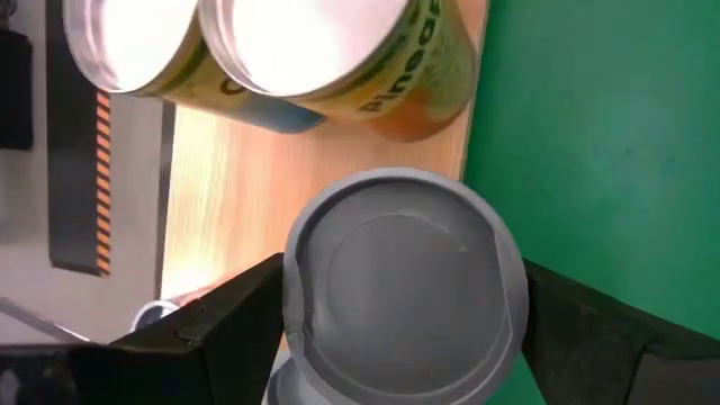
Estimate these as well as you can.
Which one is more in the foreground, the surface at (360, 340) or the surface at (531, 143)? the surface at (360, 340)
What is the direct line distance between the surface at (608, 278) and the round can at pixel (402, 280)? 15.5 centimeters
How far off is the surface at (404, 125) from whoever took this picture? 14.9 centimeters
